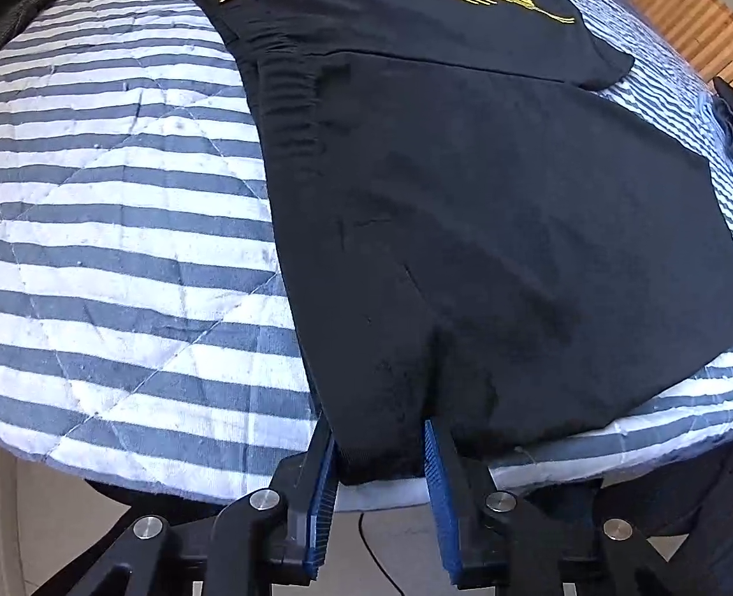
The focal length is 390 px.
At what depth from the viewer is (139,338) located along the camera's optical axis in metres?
0.122

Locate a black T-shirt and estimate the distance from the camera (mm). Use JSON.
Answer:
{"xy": [476, 217], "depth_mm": 175}

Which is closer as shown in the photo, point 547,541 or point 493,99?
point 547,541

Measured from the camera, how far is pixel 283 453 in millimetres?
123

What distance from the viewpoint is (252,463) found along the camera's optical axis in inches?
4.65

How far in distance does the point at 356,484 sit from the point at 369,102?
0.175 m

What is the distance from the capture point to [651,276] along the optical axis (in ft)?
0.675

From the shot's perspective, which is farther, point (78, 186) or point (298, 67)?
point (298, 67)

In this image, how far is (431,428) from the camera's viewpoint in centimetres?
11.0

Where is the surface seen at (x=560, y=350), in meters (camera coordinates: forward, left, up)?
(0.162, -0.088, -0.023)

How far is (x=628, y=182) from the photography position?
0.776ft

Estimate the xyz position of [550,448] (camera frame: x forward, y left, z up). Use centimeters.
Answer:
(14.3, -7.7, -6.2)

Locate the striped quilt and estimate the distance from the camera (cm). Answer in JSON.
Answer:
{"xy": [63, 207], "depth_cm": 12.9}

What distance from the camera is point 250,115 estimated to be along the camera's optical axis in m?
0.169

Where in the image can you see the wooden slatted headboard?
[731,51]

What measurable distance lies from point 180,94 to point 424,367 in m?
0.175

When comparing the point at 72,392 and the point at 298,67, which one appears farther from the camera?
the point at 298,67

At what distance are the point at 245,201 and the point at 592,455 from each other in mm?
186

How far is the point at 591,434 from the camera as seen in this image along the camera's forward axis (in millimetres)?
151

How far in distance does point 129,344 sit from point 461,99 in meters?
0.212
